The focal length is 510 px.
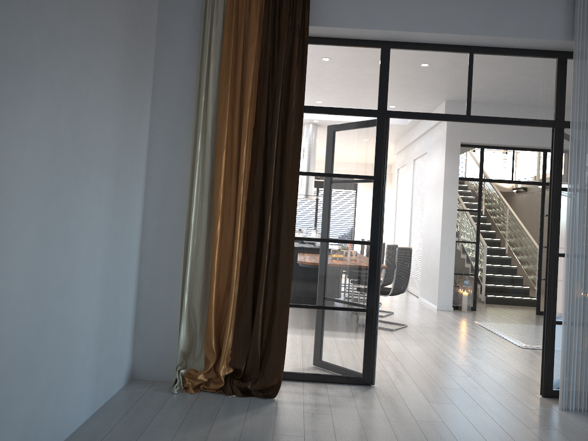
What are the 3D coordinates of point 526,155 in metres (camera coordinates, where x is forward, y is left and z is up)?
(8.34, -3.81, 1.06)

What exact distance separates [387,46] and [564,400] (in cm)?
294

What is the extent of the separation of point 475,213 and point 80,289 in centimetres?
695

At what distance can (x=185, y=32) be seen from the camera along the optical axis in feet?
12.5

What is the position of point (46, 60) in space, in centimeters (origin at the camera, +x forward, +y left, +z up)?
(224, 110, 71)

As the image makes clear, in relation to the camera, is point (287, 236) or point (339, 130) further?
point (339, 130)

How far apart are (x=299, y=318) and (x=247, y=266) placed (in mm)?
656

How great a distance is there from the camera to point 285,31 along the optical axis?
368 centimetres

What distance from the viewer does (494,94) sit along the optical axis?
3999 mm

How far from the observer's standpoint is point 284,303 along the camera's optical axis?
356cm

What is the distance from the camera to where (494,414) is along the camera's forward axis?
3.52 m

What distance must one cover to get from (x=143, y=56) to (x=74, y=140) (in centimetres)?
123

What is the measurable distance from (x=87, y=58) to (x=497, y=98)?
118 inches

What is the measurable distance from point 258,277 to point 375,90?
67.8 inches

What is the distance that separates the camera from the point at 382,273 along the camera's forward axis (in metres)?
12.3

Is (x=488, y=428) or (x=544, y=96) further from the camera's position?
(x=544, y=96)

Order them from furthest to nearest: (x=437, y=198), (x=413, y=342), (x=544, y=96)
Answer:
(x=437, y=198), (x=413, y=342), (x=544, y=96)

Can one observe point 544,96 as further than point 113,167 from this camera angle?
Yes

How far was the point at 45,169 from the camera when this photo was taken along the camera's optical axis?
231cm

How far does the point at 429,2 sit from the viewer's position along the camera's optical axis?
379 centimetres

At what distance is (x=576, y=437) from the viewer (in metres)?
3.20

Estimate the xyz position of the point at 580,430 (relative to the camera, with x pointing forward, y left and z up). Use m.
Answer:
(3.31, -1.84, -1.35)

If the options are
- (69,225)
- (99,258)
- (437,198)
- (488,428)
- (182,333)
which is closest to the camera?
(69,225)
